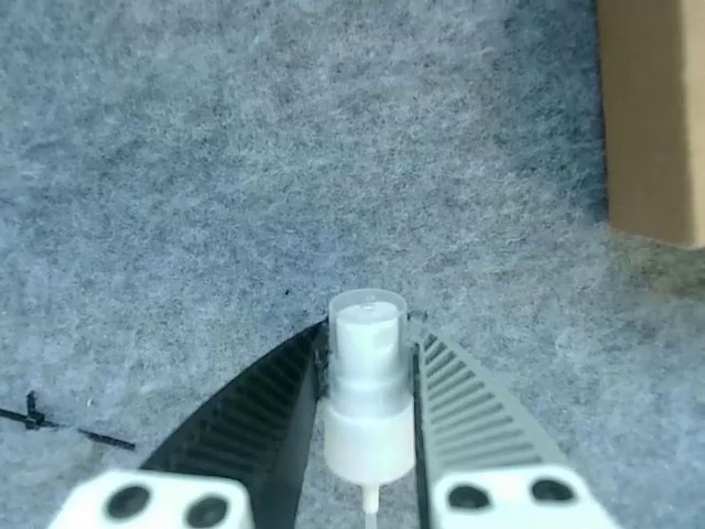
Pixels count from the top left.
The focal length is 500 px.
Operator: How far away does the point at 32,62 sit from the point where this was shot?
Robot: 14.6 centimeters
Operator: In terms of depth, which comes first from the camera: the point at 269,462 or the point at 104,129?
Robot: the point at 269,462
Operator: Estimate how far from the lens the point at 317,476 is.
Robot: 16.4 centimeters
Operator: Does the point at 246,438 appear closer to the camera than the point at 664,471 in this picture?
Robot: yes
Operator: Estimate the real-world distance between the point at 246,438 and the point at 104,129.
Robot: 10.7 centimeters
Operator: Estimate the distance between the camera and the point at 119,485.
Robot: 7.6 centimeters
